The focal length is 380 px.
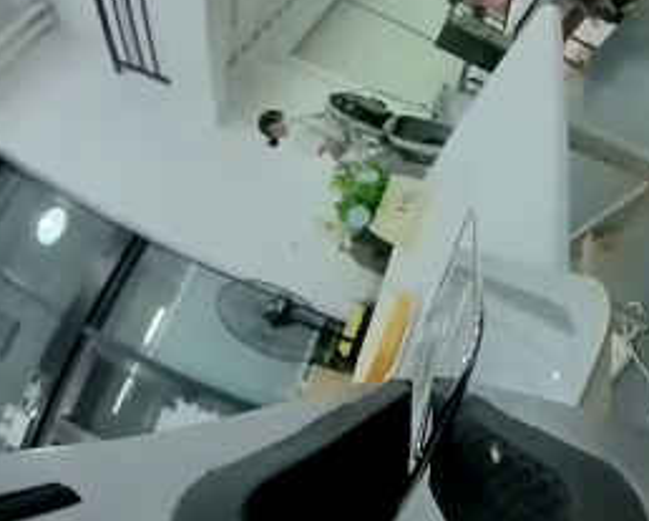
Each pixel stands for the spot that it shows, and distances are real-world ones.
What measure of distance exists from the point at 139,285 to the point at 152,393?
873 millimetres

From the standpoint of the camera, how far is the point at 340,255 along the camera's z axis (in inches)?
128.89

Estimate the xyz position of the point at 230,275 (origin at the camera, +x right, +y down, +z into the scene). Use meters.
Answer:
(-0.777, 0.131, 3.219)

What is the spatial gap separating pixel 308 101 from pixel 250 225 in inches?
55.95

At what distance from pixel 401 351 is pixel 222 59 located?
3201mm

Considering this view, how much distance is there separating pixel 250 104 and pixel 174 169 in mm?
965

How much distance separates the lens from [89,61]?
3496 millimetres

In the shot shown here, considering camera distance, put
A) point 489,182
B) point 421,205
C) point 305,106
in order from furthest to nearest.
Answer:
point 305,106, point 421,205, point 489,182

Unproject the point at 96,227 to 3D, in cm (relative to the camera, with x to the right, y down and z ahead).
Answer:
(-205.1, -23.9, 333.7)

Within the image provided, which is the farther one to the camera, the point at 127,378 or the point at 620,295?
the point at 127,378

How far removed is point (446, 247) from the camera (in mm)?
424

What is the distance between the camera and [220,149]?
340.3cm

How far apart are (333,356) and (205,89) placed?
7.893 ft

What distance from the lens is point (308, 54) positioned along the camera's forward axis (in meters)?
3.99

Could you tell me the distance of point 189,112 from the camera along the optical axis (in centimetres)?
344.8

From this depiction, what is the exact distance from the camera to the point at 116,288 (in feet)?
10.47

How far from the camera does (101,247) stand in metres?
3.28

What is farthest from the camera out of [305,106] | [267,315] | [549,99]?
[305,106]

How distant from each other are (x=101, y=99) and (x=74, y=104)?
11.01 inches

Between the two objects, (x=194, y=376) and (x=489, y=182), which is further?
(x=194, y=376)

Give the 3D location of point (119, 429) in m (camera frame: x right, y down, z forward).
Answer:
(-1.614, 1.311, 2.871)

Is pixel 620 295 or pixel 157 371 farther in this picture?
pixel 157 371

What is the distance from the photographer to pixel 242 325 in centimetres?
319.0
